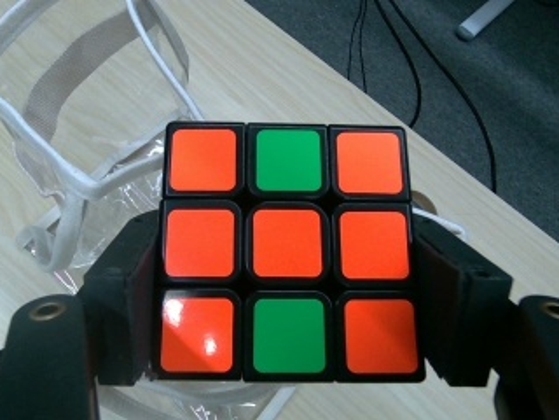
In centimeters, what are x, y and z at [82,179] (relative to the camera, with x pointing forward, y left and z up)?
(15.1, 8.2, 1.3)

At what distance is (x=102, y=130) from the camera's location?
0.35 metres

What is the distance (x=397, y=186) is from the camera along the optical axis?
8.8 cm

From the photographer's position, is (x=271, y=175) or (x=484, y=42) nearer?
(x=271, y=175)

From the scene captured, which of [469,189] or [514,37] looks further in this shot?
[514,37]

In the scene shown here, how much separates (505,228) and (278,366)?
1.342 feet

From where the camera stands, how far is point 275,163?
0.09 m

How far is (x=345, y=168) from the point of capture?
0.287ft

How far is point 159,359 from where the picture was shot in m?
0.07

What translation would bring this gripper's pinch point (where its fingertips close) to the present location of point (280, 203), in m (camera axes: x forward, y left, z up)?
(-0.029, -0.001, 0.008)

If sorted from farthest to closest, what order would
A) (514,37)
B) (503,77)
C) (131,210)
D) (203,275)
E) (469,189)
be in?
(514,37) > (503,77) > (469,189) > (131,210) > (203,275)

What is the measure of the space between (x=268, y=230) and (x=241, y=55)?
1.249ft

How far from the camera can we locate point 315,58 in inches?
17.29

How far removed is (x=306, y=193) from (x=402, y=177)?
2.2 centimetres

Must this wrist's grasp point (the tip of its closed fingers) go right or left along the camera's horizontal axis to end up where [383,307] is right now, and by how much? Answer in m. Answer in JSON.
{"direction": "right", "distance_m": 0.023}

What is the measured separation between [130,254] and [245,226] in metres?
0.03

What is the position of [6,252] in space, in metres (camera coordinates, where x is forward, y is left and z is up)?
(0.291, 0.224, -0.035)

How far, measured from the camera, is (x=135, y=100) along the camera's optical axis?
36.7cm

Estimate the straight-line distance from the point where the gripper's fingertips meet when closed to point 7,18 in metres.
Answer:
0.17

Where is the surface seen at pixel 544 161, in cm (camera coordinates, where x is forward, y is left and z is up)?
(133.0, -87.1, 15.9)

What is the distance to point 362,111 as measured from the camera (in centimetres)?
42.7

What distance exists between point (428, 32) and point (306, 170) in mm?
1616

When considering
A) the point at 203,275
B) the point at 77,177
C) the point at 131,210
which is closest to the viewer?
the point at 203,275

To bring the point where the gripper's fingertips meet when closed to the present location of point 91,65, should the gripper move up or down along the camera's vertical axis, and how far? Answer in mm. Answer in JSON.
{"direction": "up", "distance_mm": 96}

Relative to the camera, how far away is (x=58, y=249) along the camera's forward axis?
17.6 centimetres

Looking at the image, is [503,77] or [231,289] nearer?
[231,289]

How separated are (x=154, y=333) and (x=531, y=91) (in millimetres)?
1710
